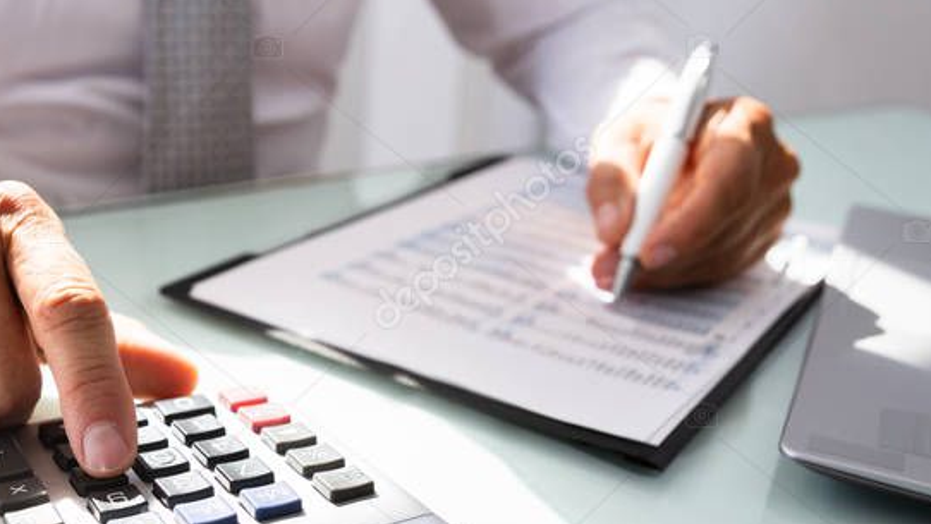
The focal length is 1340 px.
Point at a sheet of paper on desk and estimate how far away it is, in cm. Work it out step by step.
Location: (519, 299)
Opposite edges: (198, 284), (761, 332)
Size in the image = √((761 - 198)² + (332 - 284)²) = 565 px
Real size ≈ 22.6 cm
Depth = focal length · real size / size in the image = 1340 · 22.6 / 565 = 53.6 cm
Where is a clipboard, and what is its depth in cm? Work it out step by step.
Location: (488, 401)
Opposite edges: (167, 286), (725, 401)
Size in the image = √((725 - 167)² + (401 - 286)²) = 570 px
Real size ≈ 19.2 cm
Depth = focal length · real size / size in the image = 1340 · 19.2 / 570 = 45.1 cm
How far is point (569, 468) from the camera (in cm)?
42.6
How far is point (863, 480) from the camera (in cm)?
40.6
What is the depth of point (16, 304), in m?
0.398
